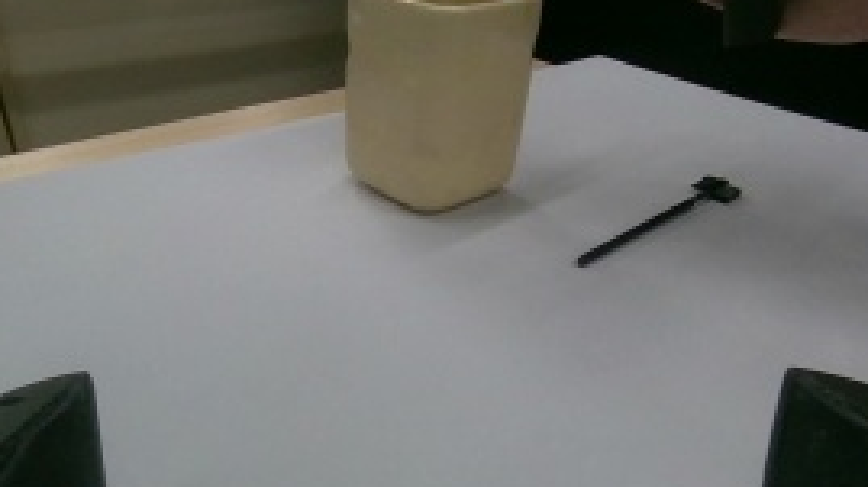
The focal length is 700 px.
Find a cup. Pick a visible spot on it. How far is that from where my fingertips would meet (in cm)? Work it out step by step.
Where the fingertips would meet: at (422, 397), depth ≈ 11.4 cm
Cup: at (440, 33), depth ≈ 33.6 cm
Forward = object depth − fingertip depth = 33.6 − 11.4 = 22.2 cm
Right of the fingertips ≈ 2.8 cm
Down from the fingertips ≈ -16.0 cm
Total distance = √(forward² + right² + down²) = √(22.2² + 2.8² + (-16.0)²) = 27.5 cm
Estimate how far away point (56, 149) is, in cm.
50.4
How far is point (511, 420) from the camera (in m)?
0.263
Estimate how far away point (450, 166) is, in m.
0.379
